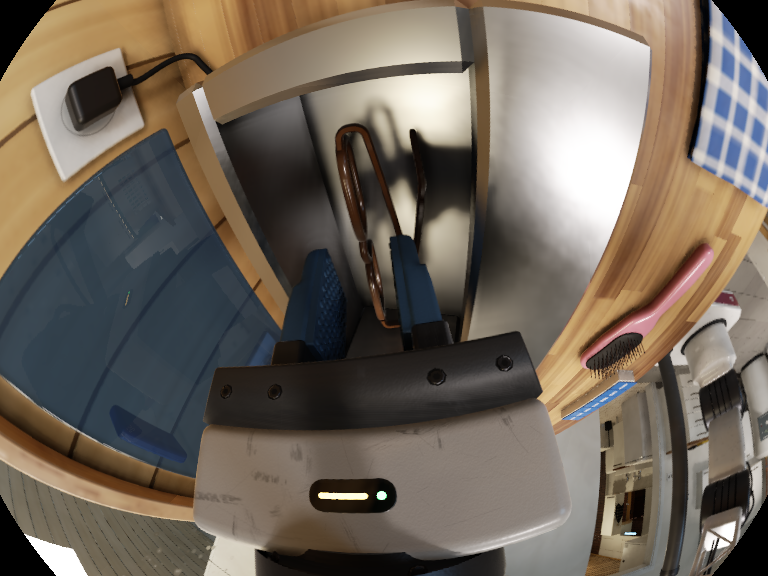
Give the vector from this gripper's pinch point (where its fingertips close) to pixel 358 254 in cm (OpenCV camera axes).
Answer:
(-0.9, -1.6, 5.6)

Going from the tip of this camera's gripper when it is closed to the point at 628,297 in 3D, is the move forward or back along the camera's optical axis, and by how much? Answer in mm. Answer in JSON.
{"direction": "forward", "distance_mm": 62}

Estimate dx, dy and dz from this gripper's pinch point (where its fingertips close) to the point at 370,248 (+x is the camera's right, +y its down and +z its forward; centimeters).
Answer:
(0.1, -1.5, 2.0)

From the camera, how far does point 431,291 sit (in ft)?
0.29

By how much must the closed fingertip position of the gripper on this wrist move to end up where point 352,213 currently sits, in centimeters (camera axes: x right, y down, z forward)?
(-0.5, -2.5, -1.9)

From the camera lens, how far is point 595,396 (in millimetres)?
323

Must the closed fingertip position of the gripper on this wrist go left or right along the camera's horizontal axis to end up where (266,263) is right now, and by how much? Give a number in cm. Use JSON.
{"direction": "left", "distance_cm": 4.5}

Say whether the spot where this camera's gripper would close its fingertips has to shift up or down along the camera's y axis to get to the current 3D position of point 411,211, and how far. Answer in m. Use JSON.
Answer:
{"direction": "up", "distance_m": 0.037}

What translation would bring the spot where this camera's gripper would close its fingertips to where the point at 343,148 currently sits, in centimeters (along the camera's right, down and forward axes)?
(-0.7, -4.9, -3.4)

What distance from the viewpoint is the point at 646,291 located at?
17.8 centimetres

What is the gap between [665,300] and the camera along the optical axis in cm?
15.8

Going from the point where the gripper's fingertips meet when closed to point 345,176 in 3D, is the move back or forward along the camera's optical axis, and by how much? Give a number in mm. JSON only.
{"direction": "back", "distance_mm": 31}

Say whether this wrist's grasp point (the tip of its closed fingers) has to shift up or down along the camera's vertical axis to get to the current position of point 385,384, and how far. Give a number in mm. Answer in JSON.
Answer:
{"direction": "down", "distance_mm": 32}

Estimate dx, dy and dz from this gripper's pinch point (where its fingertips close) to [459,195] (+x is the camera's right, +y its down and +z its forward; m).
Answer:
(0.050, -0.042, 0.002)

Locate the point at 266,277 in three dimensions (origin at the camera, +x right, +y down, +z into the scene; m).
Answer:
(-0.058, -0.005, 0.122)

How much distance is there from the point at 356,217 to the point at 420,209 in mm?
31

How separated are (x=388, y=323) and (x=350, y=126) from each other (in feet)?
0.43

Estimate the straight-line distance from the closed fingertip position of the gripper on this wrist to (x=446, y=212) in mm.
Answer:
58

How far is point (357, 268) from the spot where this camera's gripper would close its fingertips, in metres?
0.07

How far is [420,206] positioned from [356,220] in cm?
3.1
